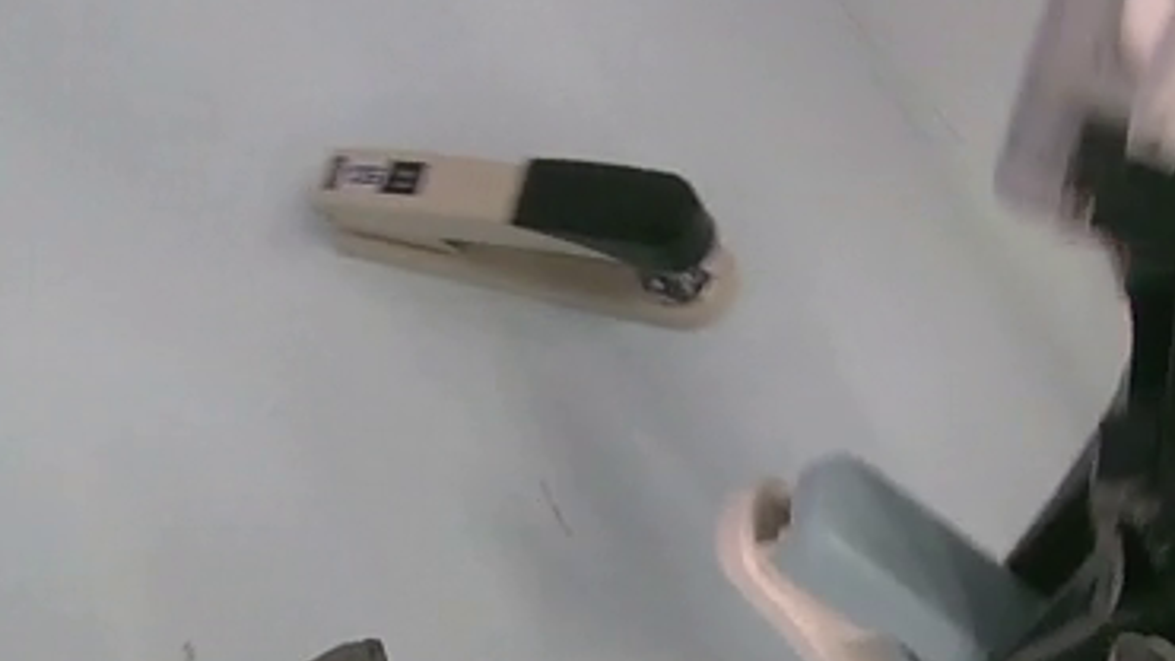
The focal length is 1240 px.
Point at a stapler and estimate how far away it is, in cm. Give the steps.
Location: (592, 236)
Opposite edges: (320, 180), (731, 263)
Span in pixels = sqrt((731 - 320)**2 + (263 - 180)**2) = 419 px
Real span ~ 15.1 cm
Distance = focal length * real span / span in pixels = 1240 * 15.1 / 419 = 44.7 cm
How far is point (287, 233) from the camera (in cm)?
47.4
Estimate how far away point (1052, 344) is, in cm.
45.5
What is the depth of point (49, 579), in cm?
44.4
